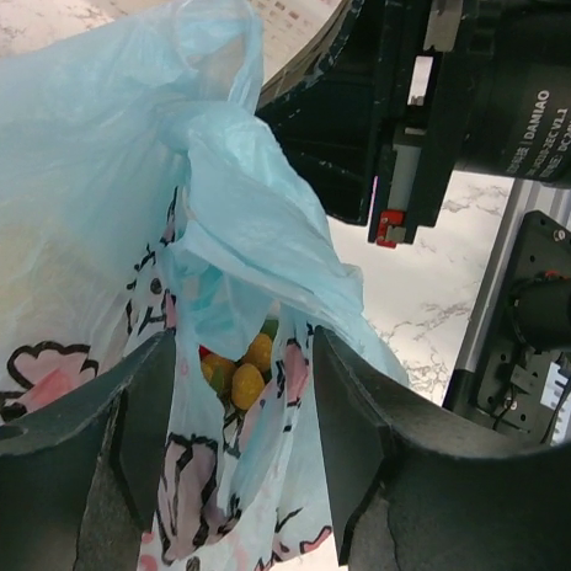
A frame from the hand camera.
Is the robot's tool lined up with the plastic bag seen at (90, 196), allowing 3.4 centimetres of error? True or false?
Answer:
false
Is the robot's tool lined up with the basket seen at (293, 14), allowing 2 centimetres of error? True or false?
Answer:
false
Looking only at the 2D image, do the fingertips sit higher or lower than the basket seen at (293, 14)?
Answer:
lower
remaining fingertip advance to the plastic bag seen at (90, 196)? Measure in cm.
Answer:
around 4.4 centimetres
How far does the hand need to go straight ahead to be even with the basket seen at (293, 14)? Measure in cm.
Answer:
around 24.2 centimetres
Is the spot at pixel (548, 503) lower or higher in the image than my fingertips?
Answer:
lower
